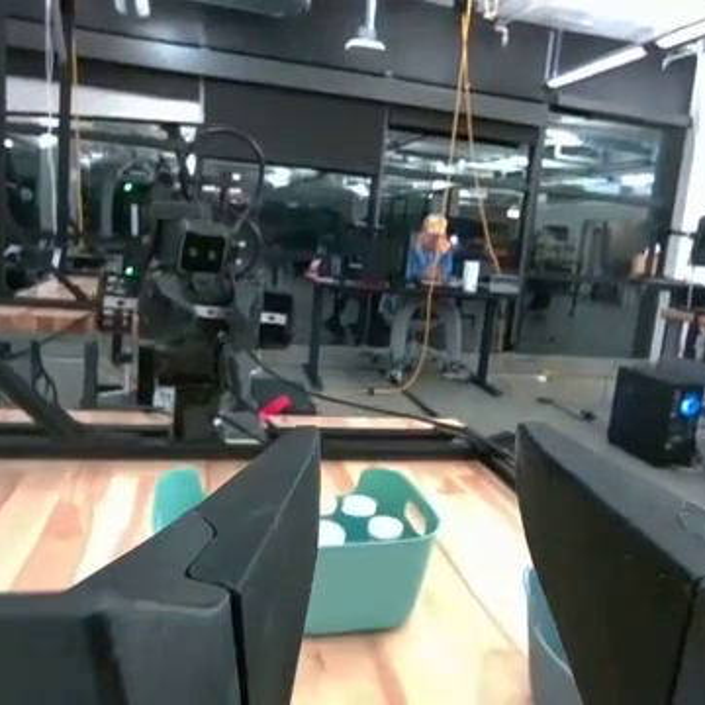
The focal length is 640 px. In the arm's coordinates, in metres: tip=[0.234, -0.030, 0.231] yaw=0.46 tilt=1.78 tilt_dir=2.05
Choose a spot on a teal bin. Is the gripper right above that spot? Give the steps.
Teal bin: at (371, 570)
Going straight down, the gripper lands: below the picture
Offset right in the picture ≈ 0.010 m
Offset up in the picture ≈ 0.291 m
Picture right, in the arm's axes = (cos(yaw), sin(yaw)) = (cos(0.46), sin(0.46)) = (0.896, 0.444)
Picture up, in the arm's axes = (-sin(yaw), cos(yaw)) = (-0.444, 0.896)
Move = offset right × picture right + offset up × picture up = 0.010 × (0.896, 0.444) + 0.291 × (-0.444, 0.896) = (-0.120, 0.265) m
New position = tip + move = (0.234, -0.030) + (-0.120, 0.265) = (0.114, 0.235) m
Distance to move = √((-0.120)² + 0.265²) = 0.291 m
Lined up (within 0.02 m)? 0.291 ≥ 0.02, so no
